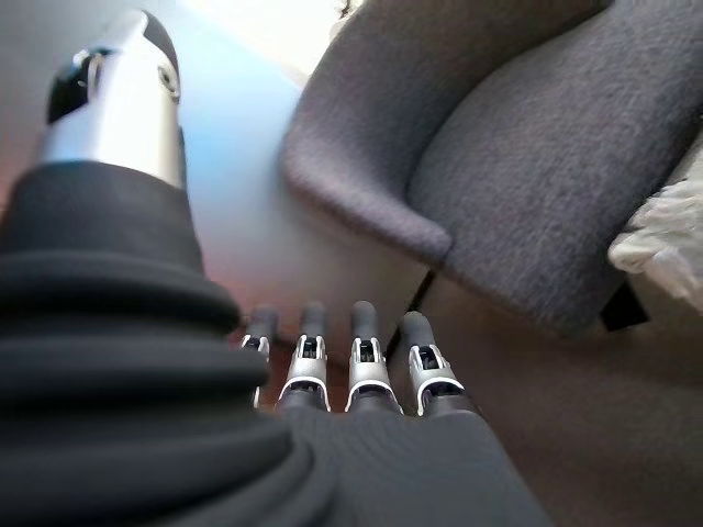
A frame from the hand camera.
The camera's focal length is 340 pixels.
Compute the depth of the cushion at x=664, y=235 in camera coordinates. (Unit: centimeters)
about 35.8 cm

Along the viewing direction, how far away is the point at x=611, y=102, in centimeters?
about 42.9 cm

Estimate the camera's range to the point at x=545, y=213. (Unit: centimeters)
about 45.0 cm

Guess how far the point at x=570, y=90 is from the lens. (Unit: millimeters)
about 496 mm

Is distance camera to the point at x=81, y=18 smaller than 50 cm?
no

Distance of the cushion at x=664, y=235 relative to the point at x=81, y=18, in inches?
about 46.8 in

